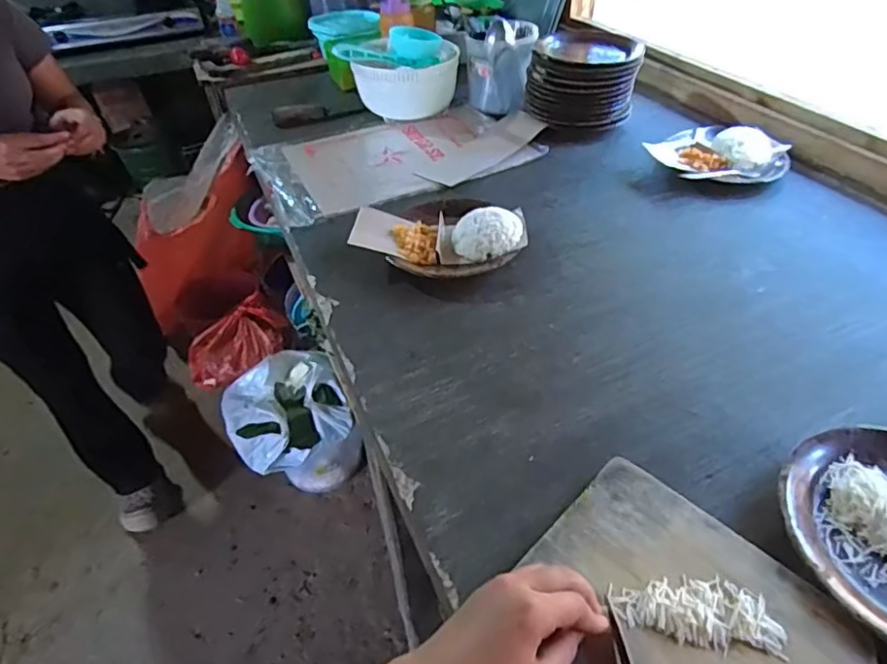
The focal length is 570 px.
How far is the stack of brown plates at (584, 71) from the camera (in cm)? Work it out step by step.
Opposite edges: (526, 75), (638, 75)
Real size ≈ 20.5 cm
Size in pixels = 638 − 526 = 112 px
Depth = focal length × real size / size in pixels = 570 × 20.5 / 112 = 104.3 cm
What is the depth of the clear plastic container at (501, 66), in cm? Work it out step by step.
Opposite edges: (498, 15), (498, 117)
Real size ≈ 20.0 cm
Size in pixels = 117 − 15 = 102 px
Depth = focal length × real size / size in pixels = 570 × 20.0 / 102 = 111.8 cm
